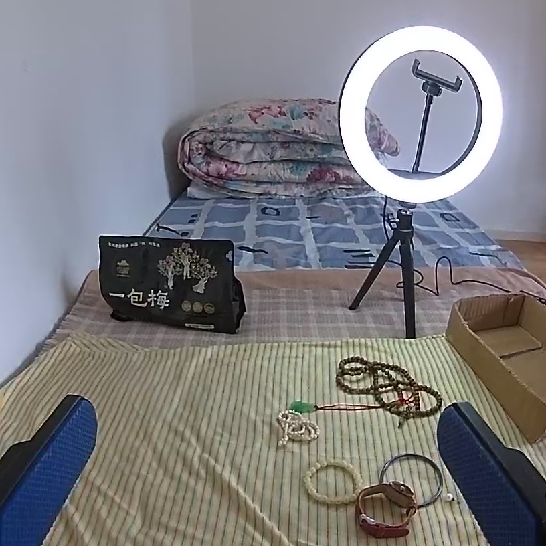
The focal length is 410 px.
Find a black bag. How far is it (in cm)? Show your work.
Pixel: (162, 280)
Edge pixels: (170, 324), (173, 238)
Span in pixels = √((173 - 170)² + (324 - 238)²) = 86 px
Real span ≈ 14.0 cm
Distance from the camera = focal length × real span / span in pixels = 410 × 14.0 / 86 = 66.7 cm
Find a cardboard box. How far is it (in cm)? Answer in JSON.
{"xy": [545, 374], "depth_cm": 50.0}
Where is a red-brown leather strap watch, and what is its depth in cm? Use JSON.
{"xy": [396, 492], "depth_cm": 35.7}
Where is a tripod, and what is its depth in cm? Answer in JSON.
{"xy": [433, 83], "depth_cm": 47.3}
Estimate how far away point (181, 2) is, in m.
1.309
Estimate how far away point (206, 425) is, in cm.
46.6
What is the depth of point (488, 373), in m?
0.489
